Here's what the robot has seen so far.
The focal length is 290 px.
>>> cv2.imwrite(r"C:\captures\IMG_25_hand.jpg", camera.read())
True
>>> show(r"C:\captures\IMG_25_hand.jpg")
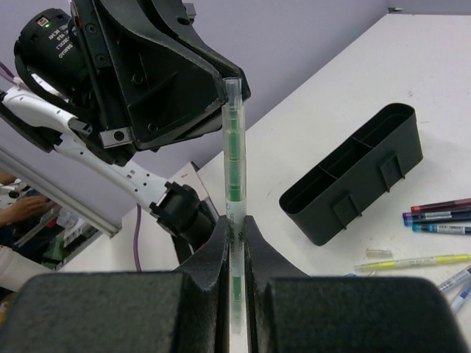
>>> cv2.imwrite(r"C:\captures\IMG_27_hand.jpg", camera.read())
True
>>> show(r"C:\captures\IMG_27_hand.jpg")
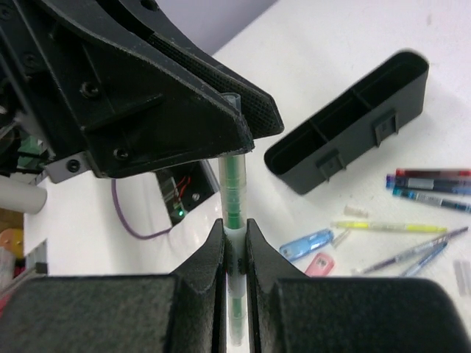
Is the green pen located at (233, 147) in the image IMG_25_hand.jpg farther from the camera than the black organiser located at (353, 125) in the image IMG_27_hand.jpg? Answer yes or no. No.
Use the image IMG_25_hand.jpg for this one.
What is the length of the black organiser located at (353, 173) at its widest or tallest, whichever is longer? About 22.7 cm.
